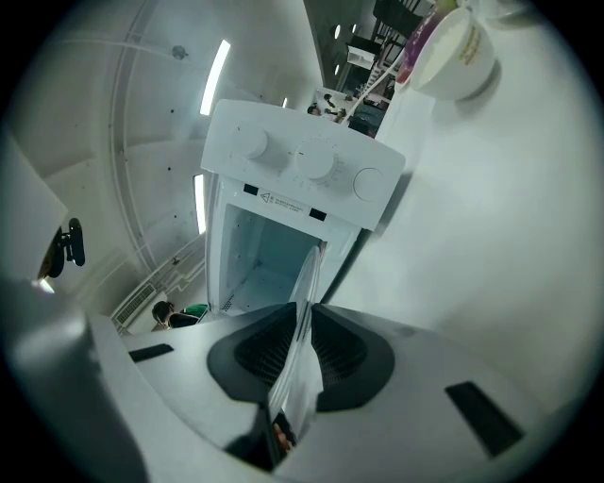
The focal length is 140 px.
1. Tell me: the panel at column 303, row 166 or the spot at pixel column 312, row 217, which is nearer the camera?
the panel at column 303, row 166
